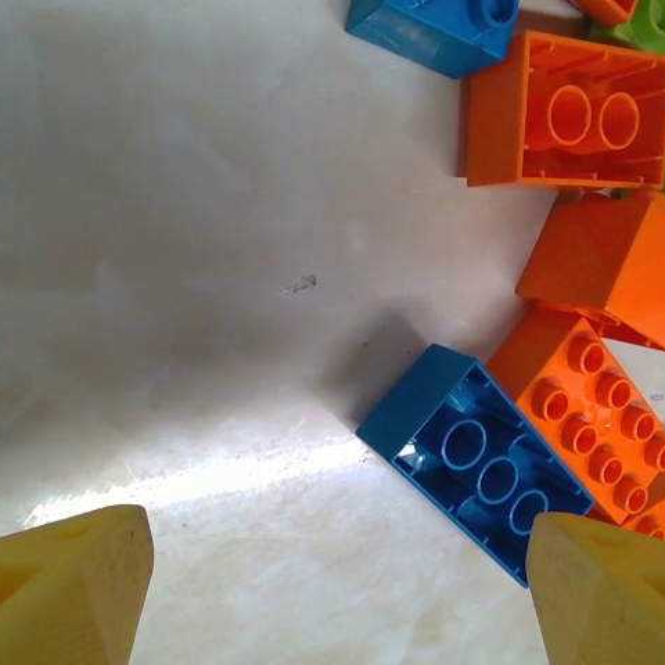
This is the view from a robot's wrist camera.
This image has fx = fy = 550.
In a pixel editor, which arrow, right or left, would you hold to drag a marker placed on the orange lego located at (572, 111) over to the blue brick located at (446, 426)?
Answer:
left
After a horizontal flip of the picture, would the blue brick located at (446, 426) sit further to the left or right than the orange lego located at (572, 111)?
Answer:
right
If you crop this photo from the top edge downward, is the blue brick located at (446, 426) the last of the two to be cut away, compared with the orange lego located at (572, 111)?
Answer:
yes
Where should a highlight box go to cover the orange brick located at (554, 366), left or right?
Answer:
right
